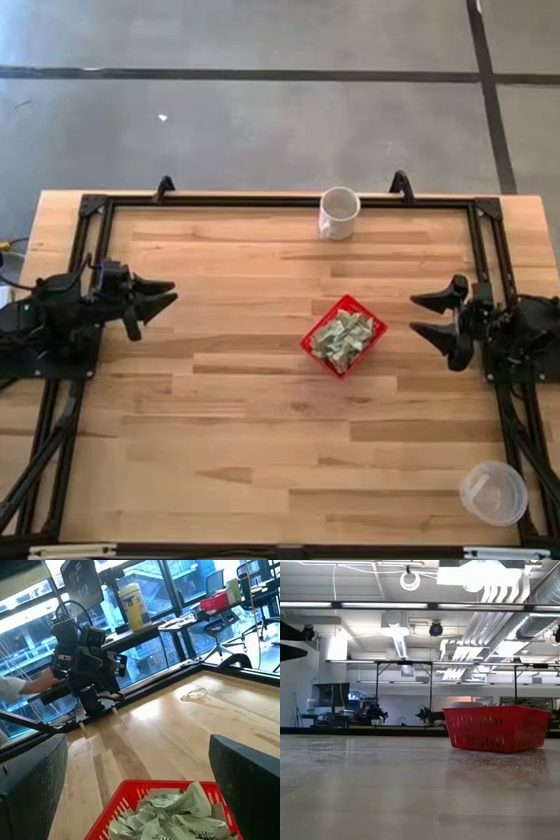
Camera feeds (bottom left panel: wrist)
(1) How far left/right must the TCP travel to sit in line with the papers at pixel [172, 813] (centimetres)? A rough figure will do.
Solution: 5 cm right
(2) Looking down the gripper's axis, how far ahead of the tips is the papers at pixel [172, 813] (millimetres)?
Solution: approx. 106 mm
